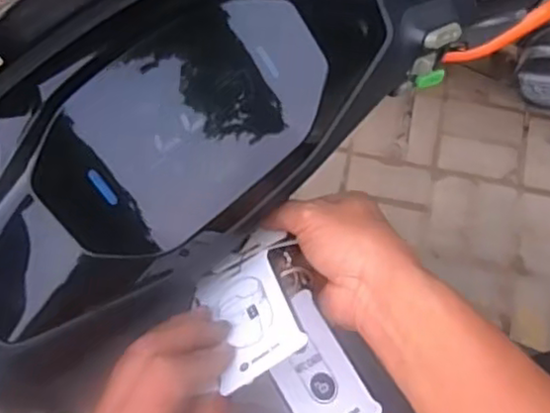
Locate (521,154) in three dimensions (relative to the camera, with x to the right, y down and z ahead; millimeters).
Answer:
(574, -122, 1505)

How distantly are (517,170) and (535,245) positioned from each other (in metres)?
0.182

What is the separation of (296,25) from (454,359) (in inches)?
8.23

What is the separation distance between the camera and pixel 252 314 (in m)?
0.381

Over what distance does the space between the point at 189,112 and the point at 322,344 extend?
0.516ft

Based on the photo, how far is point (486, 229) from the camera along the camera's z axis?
1.431 meters

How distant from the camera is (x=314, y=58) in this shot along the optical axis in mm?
397

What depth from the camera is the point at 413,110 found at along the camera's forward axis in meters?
1.411

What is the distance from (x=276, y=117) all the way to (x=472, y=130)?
121.9 cm

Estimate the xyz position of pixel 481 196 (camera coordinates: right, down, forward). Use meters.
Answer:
(0.459, -0.022, 1.449)

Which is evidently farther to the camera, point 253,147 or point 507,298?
point 507,298

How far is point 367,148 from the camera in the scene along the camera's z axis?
1.432 m

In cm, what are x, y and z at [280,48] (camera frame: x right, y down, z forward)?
(0.3, -9.4, 39.1)

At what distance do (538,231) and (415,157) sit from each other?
31.2 centimetres

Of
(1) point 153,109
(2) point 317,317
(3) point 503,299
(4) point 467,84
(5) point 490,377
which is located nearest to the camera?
(5) point 490,377

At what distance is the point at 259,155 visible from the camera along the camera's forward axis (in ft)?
1.271

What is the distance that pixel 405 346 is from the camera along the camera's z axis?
35.4 cm

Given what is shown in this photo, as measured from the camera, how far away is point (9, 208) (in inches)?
12.74

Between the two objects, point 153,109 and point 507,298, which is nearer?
point 153,109

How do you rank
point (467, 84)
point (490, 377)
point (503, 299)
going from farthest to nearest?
point (467, 84), point (503, 299), point (490, 377)

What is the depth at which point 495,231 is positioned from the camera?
1.429 meters

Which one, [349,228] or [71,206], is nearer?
[71,206]

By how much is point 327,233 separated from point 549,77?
3.487 feet
